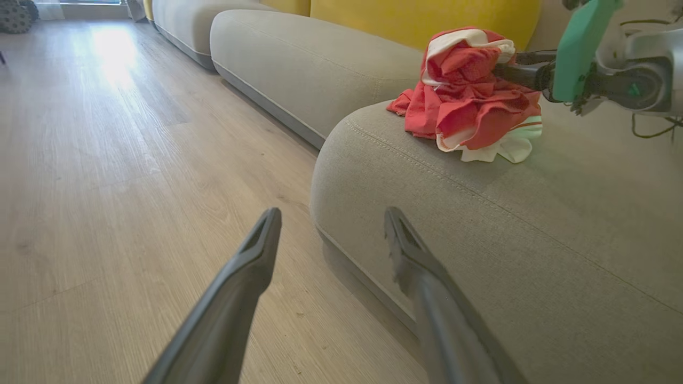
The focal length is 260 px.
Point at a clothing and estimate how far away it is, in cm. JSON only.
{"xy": [466, 107], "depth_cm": 29.7}
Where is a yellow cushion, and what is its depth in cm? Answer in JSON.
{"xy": [404, 20], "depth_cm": 112.9}
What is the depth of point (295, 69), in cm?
86.2
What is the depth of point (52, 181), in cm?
67.7
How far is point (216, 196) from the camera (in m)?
0.728
